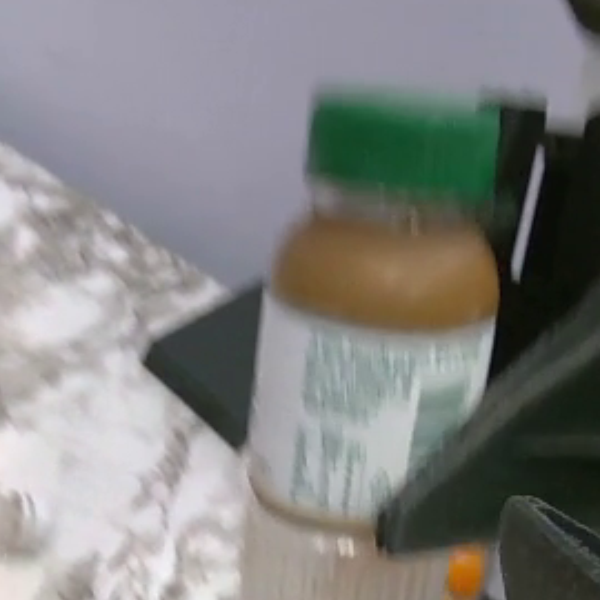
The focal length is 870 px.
**Question:** Let me know the length of the green cap at (x=412, y=145).
**Answer:** Around 3.8 cm long.

**Question:** How wide do my fingers need to spread to hold the green cap at (x=412, y=145)?
**Answer:** Roughly 2.0 cm.

**Question:** How far back from the lens is the green cap at (x=412, y=145)?
**Answer:** I'd say 17.0 cm.

